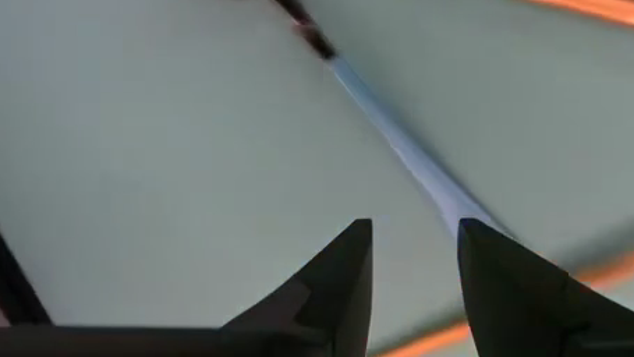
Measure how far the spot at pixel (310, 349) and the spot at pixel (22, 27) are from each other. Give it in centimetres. around 14 centimetres
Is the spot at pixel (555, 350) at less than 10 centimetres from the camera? yes
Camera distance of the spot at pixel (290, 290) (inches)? around 3 inches
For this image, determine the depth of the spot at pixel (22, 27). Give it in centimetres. around 14 centimetres
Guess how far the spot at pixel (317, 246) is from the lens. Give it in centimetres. around 17 centimetres
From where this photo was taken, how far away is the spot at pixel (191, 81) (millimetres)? around 139 millimetres
